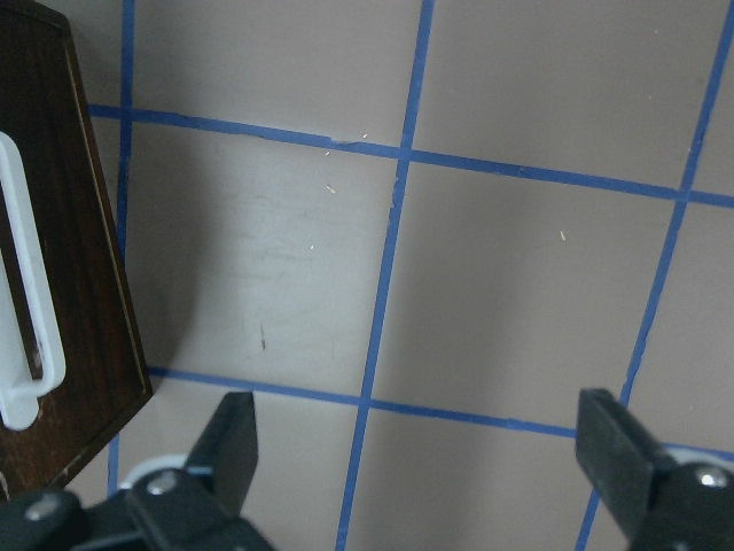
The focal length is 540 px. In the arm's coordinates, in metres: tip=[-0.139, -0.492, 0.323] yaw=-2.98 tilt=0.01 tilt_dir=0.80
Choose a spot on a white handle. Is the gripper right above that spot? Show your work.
White handle: pixel (21, 393)
Going straight down, the gripper lands at: (400, 241)
Offset right in the image ≈ -0.236 m
Offset up in the image ≈ -0.066 m
Image right, in the arm's axes = (cos(yaw), sin(yaw)) = (cos(-2.98), sin(-2.98)) = (-0.987, -0.161)
Image up, in the arm's axes = (-sin(yaw), cos(yaw)) = (0.161, -0.987)
Move = offset right × image right + offset up × image up = -0.236 × (-0.987, -0.161) + (-0.066) × (0.161, -0.987) = (0.222, 0.103) m
Target = tip + move = (-0.139, -0.492) + (0.222, 0.103) = (0.083, -0.389) m
Distance to move = √(0.222² + 0.103²) = 0.245 m
Lined up (within 0.02 m)? 0.245 ≥ 0.02, so no
